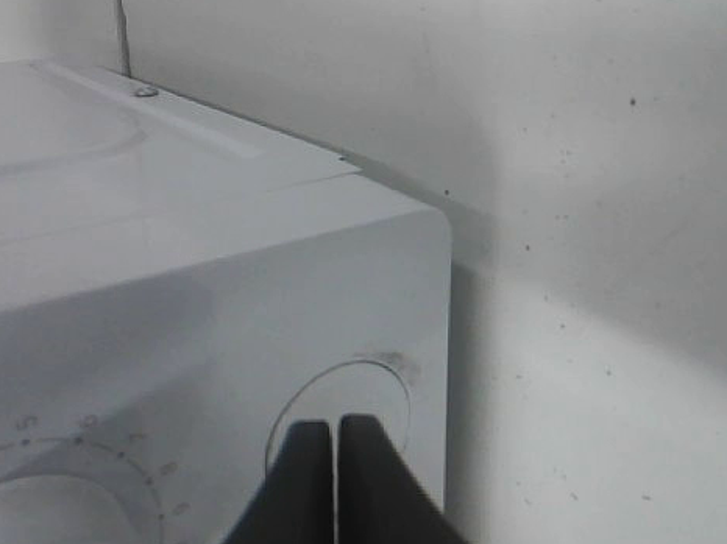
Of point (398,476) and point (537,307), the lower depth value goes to point (398,476).
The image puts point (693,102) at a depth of 130 millimeters.
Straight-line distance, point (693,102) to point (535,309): 53 millimeters.
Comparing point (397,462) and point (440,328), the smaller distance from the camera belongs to point (397,462).
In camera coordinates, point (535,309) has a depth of 167 millimeters.
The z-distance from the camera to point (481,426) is 188 millimeters.
